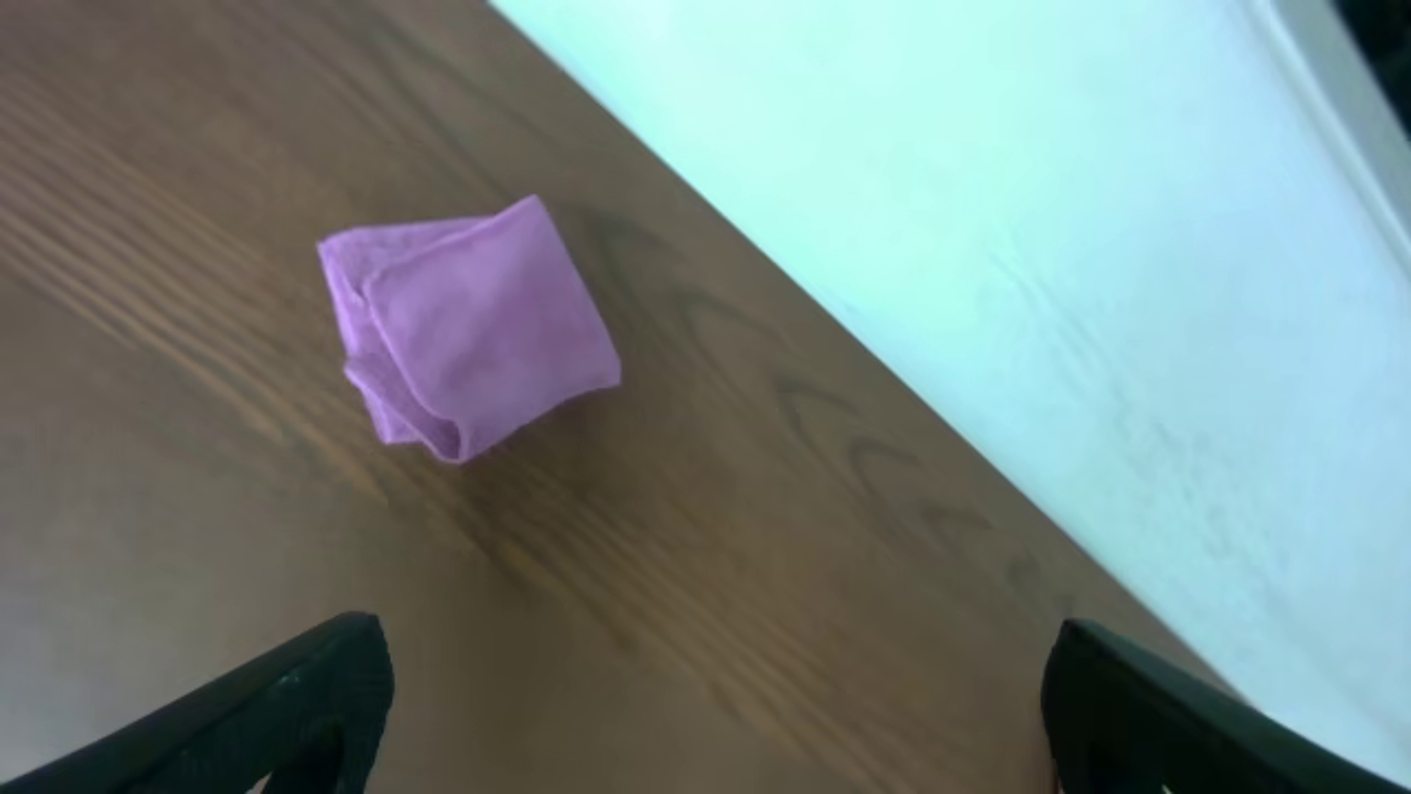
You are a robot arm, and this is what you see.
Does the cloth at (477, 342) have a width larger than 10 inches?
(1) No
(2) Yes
1

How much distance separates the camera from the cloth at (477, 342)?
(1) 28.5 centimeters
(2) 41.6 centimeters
2

